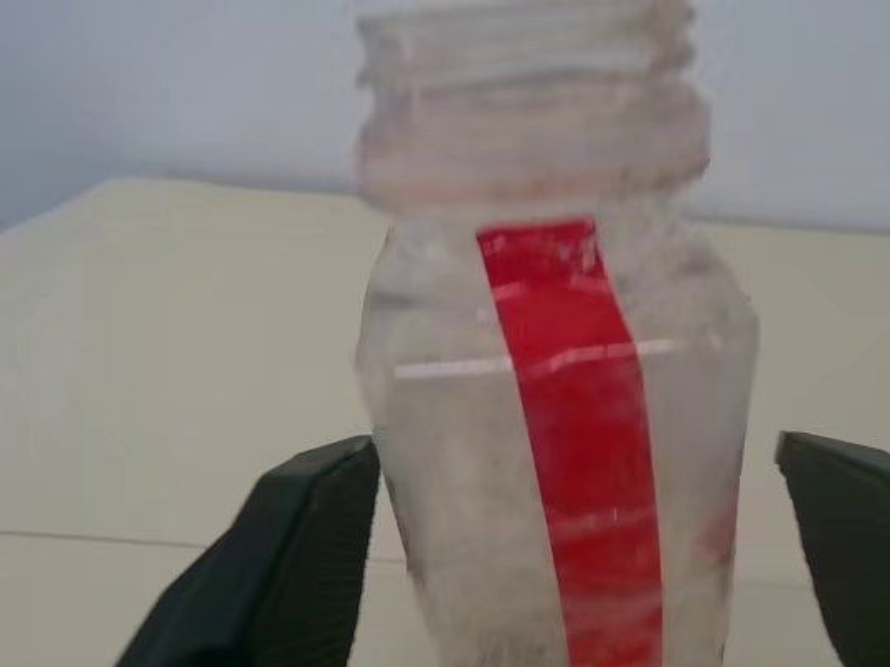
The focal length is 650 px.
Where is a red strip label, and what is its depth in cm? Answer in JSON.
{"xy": [570, 342], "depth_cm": 7.1}
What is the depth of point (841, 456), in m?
0.084
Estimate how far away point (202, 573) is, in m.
0.062
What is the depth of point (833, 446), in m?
0.088
